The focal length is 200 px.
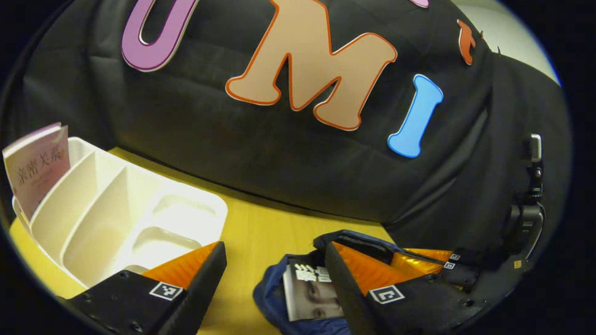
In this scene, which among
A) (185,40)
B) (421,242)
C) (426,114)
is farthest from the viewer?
(421,242)

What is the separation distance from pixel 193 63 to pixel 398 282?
0.468 m

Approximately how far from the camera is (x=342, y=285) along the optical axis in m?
0.098

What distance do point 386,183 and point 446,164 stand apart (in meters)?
0.278

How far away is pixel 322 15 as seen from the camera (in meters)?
0.280

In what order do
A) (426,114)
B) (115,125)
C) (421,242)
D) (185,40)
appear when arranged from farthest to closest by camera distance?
(421,242) → (426,114) → (115,125) → (185,40)

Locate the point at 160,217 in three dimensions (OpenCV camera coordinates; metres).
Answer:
(-0.183, 0.080, 0.210)

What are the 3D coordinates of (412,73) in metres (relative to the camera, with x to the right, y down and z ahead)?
(0.328, -0.289, 0.423)

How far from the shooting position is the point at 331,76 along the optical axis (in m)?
0.379

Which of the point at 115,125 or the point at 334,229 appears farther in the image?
the point at 334,229

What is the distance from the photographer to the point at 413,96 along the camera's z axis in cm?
47.3

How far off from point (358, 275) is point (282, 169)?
16.75 inches

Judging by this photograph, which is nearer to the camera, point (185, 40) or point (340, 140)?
point (185, 40)

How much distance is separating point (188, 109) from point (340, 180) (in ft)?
1.522

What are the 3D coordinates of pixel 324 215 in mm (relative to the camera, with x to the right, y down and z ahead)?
(94, 191, 666)

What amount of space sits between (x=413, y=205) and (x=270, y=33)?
2.583 ft

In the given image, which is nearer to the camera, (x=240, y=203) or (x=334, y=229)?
(x=240, y=203)

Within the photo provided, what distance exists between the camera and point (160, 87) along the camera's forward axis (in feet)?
1.045

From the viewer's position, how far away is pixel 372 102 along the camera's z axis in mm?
451

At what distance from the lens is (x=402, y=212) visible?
699 mm

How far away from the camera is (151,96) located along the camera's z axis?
328mm

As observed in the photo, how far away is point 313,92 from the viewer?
39.6cm

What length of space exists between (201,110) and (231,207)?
298mm
